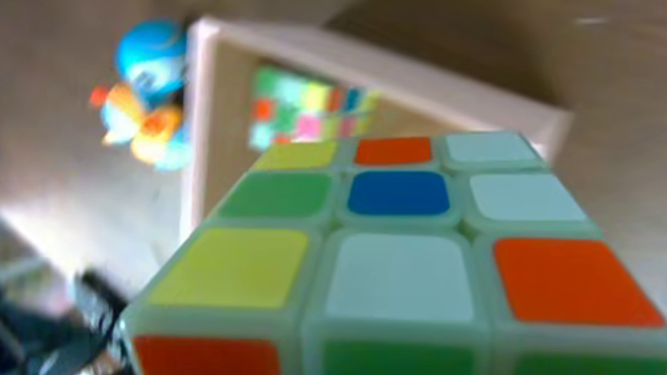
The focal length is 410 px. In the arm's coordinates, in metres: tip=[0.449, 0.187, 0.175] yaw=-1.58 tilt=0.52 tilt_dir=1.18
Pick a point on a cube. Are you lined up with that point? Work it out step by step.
Cube: pixel (583, 332)
Where the gripper would land: (527, 155)
Error right in the picture ≈ 0.041 m
Error up in the picture ≈ 0.027 m (measured in the arm's xy plane; from this camera angle, the point appears below the landing spot)
Picture right, in the arm's axes = (cos(yaw), sin(yaw)) = (cos(-1.58), sin(-1.58)) = (-0.009, -1.000)
Picture up, in the arm's axes = (-sin(yaw), cos(yaw)) = (1.000, -0.009)
Move = error right · picture right + error up · picture up = 0.041 · (-0.009, -1.000) + 0.027 · (1.000, -0.009) = (0.027, -0.041) m
Target = tip + move = (0.449, 0.187) + (0.027, -0.041) = (0.476, 0.146) m
Distance to move = √(0.027² + (-0.041)²) = 0.049 m
Lined up (within 0.02 m)? 0.049 ≥ 0.02, so no
